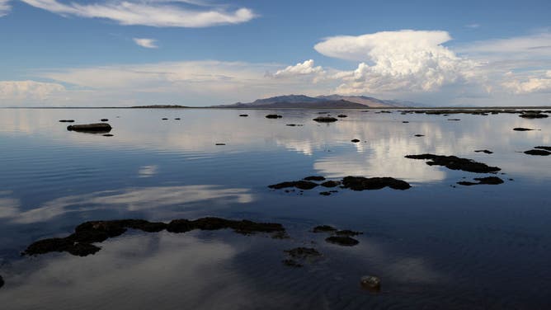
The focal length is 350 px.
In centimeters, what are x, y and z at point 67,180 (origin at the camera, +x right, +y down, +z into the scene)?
(-1614, 201, 2734)

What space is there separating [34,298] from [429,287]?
12.2 meters

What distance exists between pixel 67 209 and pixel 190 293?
1277 cm

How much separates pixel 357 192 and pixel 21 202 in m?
21.0

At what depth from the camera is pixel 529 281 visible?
11.6 m

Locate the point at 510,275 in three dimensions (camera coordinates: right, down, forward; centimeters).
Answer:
(802, 412, 1202)

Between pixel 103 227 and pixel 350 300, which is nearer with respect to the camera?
pixel 350 300

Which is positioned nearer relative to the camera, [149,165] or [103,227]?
[103,227]

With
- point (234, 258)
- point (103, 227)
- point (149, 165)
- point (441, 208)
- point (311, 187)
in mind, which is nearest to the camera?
point (234, 258)

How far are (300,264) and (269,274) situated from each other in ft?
4.44

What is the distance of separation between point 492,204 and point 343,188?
8954mm

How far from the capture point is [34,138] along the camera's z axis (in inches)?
2464

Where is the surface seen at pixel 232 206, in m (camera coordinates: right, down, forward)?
(-2.52, 3.00, 20.55)

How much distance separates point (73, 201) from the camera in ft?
69.8

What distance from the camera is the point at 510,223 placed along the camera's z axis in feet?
57.4

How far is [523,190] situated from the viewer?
24.3m

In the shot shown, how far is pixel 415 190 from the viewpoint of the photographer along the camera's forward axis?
79.5ft

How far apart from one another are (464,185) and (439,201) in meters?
5.90

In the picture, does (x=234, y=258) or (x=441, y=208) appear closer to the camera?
(x=234, y=258)

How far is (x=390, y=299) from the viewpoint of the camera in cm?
1049

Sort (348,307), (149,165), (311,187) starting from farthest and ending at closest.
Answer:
(149,165) → (311,187) → (348,307)

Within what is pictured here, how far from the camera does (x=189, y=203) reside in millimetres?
21141

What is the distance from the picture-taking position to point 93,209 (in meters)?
19.8
